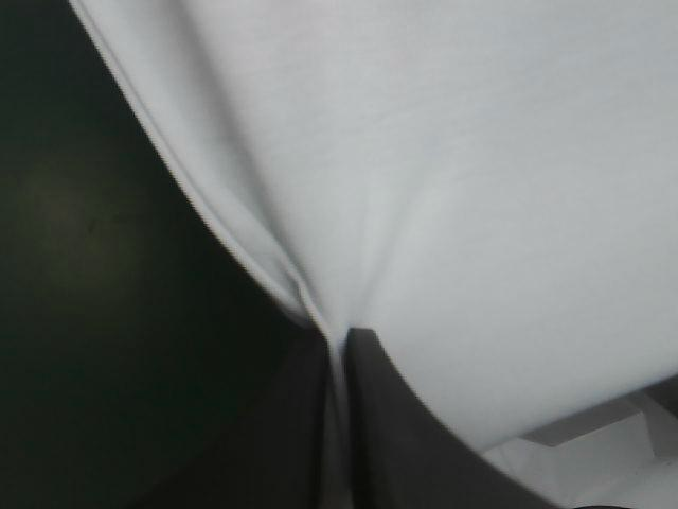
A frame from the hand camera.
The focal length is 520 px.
how far away is the teal-green cover seen at (86, 266) from the camera in this shot
(in centimetres) Number only.
Answer:
16.5
Find the real distance, not the image one, between the teal-green cover seen at (86, 266) and the spot at pixel (221, 468). (in centimetres) Number only.
Answer:
11.9
Check whether the distance from the camera to the spot at pixel (168, 268) is below 36 cm. Reply YES or NO.
Answer:
YES
Pick the nearer of the spot at pixel (152, 362) and the spot at pixel (65, 89).
Answer:
spot at pixel (65, 89)
Is the spot at pixel (450, 455) further back in the scene than the spot at pixel (82, 381)? Reply YES or NO.
Answer:
NO
Find the distance between the spot at pixel (221, 468) and the camera. (in centimetres) Number only.
Answer:
6.7
What is the distance between the camera and the spot at pixel (23, 33) (centimetres)? Number only.
Answer:
14.8
Please determine how far apart the spot at pixel (450, 455) and the spot at pixel (82, 381) are. (in centimetres) Number only.
Answer:
14.6
